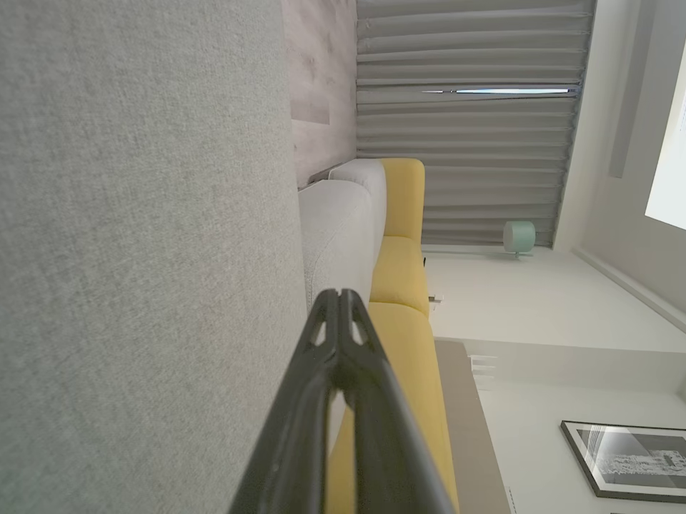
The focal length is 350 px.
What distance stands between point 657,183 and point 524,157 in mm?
1107

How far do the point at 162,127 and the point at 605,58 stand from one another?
4.00m

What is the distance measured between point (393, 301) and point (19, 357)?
1.75 metres

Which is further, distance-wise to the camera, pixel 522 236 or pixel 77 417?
pixel 522 236

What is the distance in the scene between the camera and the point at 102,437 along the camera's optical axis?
0.423 feet

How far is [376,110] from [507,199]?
1564mm

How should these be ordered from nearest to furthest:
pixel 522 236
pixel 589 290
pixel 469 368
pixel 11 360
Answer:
pixel 11 360 < pixel 469 368 < pixel 589 290 < pixel 522 236

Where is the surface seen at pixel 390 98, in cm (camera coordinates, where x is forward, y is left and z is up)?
(338.0, -45.2, 151.7)

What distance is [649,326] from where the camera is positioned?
6.826 ft

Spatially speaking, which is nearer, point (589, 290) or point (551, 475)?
point (551, 475)

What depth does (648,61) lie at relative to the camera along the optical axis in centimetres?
265.4

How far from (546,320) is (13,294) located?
8.251ft

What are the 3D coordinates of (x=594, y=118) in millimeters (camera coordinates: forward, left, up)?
(3126, -2241, 1237)

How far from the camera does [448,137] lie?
3412mm

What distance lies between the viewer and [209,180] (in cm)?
19.9

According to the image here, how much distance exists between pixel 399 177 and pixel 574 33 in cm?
203.6

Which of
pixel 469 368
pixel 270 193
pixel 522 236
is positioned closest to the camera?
pixel 270 193

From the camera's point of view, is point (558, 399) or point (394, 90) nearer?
point (558, 399)

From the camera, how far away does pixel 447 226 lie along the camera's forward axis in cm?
368.0

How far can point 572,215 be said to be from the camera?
3409mm

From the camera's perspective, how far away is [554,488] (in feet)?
4.49

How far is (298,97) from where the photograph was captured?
1584 millimetres

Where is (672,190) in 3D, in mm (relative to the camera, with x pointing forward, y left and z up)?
(2476, -2375, 484)
